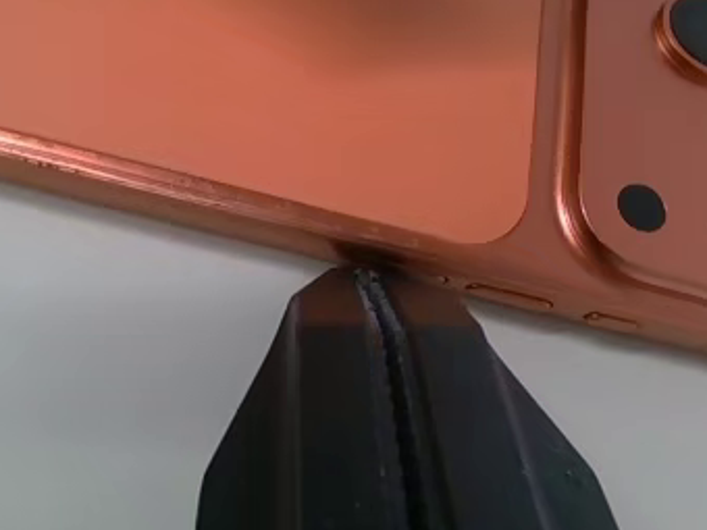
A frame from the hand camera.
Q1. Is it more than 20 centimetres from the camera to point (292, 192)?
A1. No

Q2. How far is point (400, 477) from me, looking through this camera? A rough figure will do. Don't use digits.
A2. Six centimetres

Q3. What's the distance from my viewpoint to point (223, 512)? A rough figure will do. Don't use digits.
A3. Six centimetres

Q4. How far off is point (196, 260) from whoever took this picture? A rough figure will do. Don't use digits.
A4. Ten centimetres

